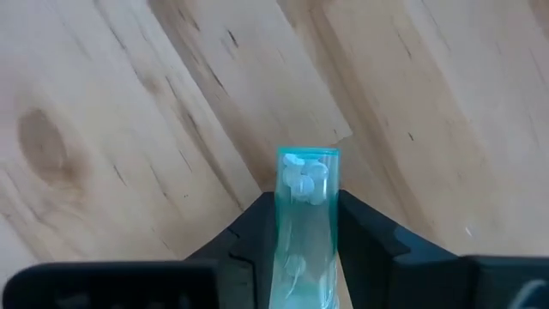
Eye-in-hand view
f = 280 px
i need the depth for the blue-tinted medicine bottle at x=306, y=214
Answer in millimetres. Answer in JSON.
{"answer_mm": 94}
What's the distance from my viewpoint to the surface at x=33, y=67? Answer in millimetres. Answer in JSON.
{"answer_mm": 108}
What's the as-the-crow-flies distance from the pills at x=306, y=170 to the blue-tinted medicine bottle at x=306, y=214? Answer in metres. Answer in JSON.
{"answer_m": 0.015}
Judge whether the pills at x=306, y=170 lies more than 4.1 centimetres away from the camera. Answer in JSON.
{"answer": true}
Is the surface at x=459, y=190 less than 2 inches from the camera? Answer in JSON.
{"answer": false}
